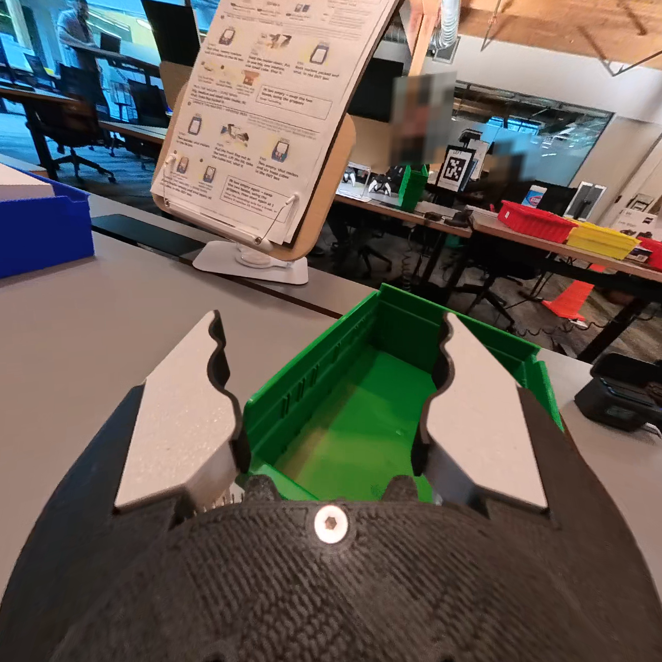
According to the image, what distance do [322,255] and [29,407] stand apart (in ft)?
8.554

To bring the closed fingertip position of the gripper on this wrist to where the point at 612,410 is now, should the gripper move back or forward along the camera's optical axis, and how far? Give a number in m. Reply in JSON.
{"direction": "forward", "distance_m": 0.247}

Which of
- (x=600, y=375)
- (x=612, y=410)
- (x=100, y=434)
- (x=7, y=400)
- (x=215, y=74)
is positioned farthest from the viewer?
(x=215, y=74)

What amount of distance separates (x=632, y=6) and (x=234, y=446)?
717.6cm

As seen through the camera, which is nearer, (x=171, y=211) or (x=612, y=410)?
(x=612, y=410)

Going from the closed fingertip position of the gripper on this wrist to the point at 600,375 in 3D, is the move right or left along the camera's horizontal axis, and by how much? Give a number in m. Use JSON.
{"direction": "right", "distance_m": 0.415}

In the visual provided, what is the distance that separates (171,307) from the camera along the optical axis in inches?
16.41

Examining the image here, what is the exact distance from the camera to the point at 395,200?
181.6cm

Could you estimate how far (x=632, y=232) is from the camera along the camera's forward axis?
1.642 meters

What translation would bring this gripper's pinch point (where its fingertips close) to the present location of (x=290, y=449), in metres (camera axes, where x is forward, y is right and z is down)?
(0.118, -0.040, 0.130)

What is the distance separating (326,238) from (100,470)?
3234 mm

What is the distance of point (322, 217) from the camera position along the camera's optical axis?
0.419 metres

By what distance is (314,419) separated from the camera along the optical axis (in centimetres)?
30.6

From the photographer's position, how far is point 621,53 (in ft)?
15.003

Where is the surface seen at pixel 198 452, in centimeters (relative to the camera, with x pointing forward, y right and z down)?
(6.5, -3.1, 2.9)

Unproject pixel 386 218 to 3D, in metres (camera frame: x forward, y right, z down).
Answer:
(1.672, 0.333, -0.680)

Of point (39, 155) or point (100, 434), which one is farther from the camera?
point (39, 155)

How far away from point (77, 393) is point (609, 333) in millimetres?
2505

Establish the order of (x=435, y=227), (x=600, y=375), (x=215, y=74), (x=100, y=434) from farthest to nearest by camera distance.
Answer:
(x=435, y=227)
(x=215, y=74)
(x=600, y=375)
(x=100, y=434)

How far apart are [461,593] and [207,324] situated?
0.354 feet

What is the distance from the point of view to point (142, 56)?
4.625 metres

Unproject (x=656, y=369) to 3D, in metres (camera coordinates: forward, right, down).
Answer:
(0.414, 0.486, 0.058)

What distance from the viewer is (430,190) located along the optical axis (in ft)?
8.209

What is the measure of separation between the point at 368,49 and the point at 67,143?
395.8 centimetres

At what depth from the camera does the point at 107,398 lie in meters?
0.276

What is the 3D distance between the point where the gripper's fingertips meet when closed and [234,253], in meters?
0.533

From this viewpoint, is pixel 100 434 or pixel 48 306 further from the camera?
pixel 48 306
